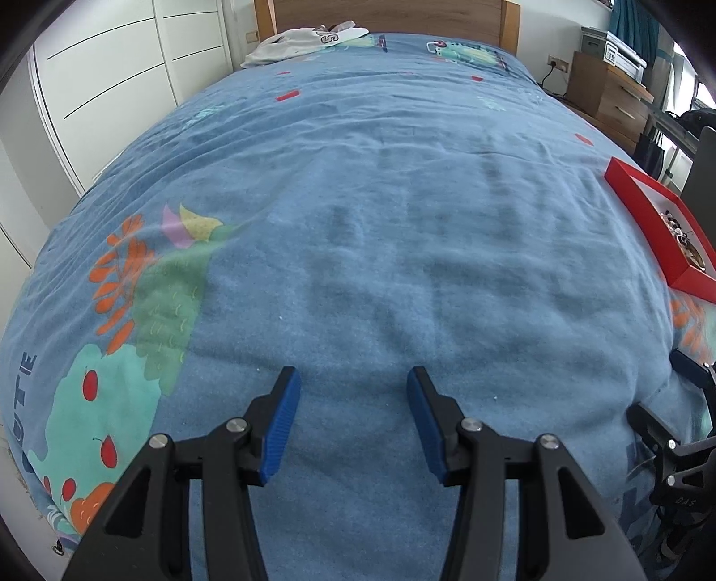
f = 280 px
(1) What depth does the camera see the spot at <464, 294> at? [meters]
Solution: 0.140
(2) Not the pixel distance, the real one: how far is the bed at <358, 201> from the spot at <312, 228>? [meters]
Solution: 0.039
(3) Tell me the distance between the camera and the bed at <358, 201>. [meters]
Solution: 0.183
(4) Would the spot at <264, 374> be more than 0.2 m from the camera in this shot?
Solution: No
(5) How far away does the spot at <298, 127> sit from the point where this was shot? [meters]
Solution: 0.258
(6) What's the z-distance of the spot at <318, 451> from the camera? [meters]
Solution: 0.104
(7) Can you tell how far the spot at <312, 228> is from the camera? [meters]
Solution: 0.171
